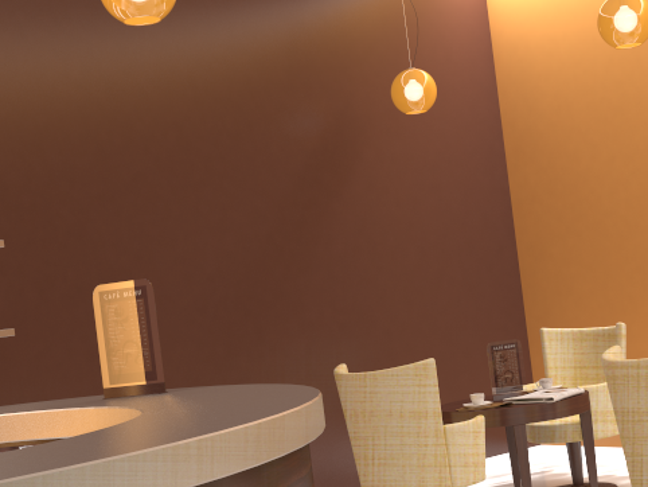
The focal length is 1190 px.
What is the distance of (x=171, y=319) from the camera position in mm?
6927

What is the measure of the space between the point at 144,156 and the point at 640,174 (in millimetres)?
3267

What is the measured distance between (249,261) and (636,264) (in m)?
2.62

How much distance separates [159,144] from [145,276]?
79 centimetres

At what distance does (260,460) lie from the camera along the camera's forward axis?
2.72 metres

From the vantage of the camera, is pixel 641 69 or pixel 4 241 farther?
pixel 641 69

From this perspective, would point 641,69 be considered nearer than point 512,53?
Yes

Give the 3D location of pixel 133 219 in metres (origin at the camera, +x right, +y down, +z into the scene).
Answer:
(-1.07, -0.13, 6.82)

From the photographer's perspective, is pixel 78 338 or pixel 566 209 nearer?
pixel 78 338

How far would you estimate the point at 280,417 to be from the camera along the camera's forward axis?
9.31 feet

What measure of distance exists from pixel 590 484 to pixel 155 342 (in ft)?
10.7

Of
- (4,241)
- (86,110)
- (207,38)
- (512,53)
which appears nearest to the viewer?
(4,241)

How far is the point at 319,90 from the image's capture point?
26.1 ft

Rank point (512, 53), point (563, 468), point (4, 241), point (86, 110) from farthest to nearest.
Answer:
point (512, 53) → point (563, 468) → point (86, 110) → point (4, 241)

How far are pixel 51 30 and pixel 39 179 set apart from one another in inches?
32.8

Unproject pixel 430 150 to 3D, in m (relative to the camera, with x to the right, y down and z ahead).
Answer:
(0.76, -0.66, 8.49)

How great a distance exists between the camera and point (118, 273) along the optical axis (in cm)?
669

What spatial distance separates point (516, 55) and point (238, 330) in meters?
3.09

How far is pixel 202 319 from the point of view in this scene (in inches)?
279

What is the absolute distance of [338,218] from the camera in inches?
312

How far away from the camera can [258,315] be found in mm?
7398

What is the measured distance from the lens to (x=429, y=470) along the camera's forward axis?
5840 mm

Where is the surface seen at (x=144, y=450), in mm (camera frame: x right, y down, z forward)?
(-360, 416, 2417)
